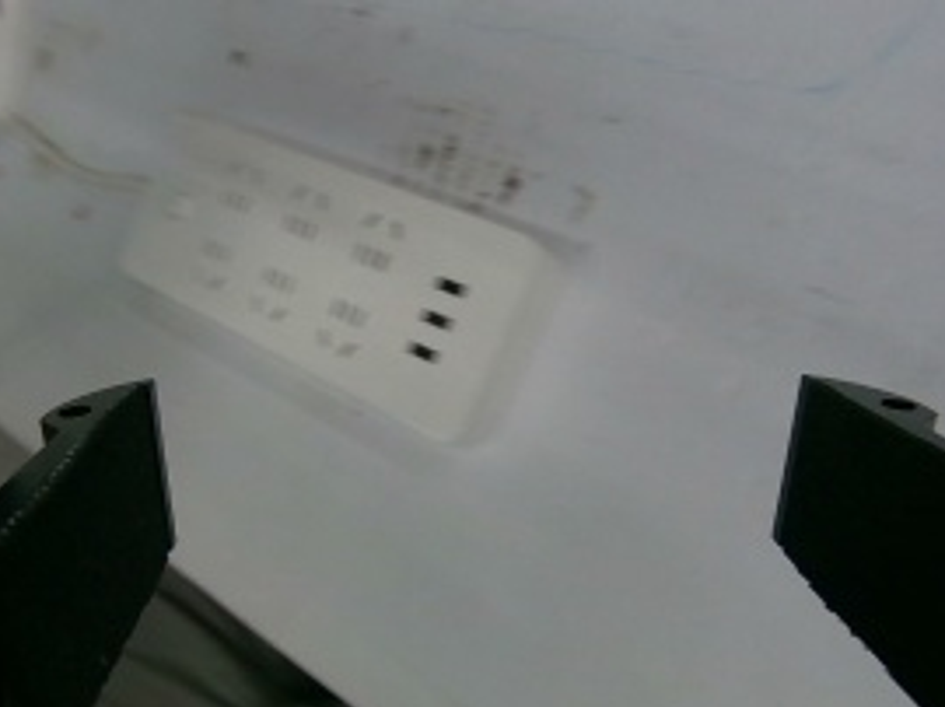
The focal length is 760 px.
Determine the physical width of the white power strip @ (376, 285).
Approx. 85mm.
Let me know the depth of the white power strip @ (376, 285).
Approx. 319mm.
